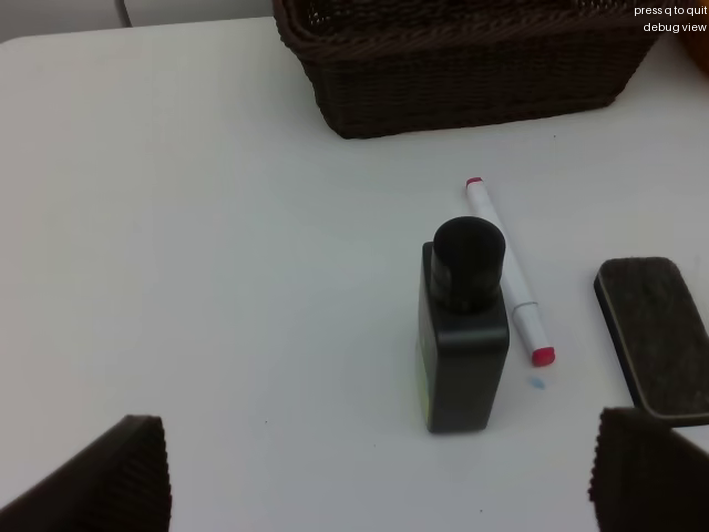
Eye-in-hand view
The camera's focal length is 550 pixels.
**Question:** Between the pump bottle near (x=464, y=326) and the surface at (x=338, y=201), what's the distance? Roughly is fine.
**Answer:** About 0.23m

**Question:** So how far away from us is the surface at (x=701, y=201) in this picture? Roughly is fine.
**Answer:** About 0.46m

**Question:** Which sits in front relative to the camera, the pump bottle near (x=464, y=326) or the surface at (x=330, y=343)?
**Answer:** The pump bottle near (x=464, y=326)

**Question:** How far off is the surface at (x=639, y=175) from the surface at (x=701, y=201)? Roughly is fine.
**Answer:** About 0.05m

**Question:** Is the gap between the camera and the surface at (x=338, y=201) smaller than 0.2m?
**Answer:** No

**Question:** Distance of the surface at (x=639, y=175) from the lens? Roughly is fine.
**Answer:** About 0.48m

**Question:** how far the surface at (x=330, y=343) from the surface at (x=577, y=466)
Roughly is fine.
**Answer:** About 0.17m

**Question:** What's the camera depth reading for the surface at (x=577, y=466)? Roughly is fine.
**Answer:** About 0.33m

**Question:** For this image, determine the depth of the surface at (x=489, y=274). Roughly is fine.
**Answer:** About 0.24m

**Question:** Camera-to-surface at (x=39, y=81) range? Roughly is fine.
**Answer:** About 0.58m

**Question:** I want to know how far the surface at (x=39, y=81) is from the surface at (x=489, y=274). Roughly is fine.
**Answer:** About 0.55m

